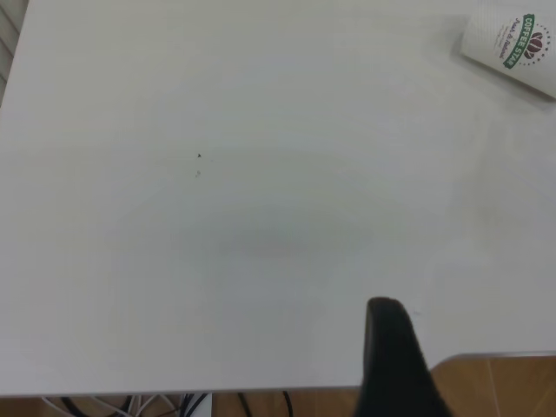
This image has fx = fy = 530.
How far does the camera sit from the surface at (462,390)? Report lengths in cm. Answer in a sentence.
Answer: The depth is 139.1 cm.
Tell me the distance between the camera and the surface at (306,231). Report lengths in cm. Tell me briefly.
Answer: Depth: 51.1 cm.
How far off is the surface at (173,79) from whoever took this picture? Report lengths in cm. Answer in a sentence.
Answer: I'd estimate 58.9 cm.
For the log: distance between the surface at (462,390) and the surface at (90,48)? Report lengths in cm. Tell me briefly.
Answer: Close to 122.1 cm.
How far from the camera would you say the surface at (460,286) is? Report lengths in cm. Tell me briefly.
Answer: Roughly 48.8 cm.
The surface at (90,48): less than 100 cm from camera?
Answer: Yes.
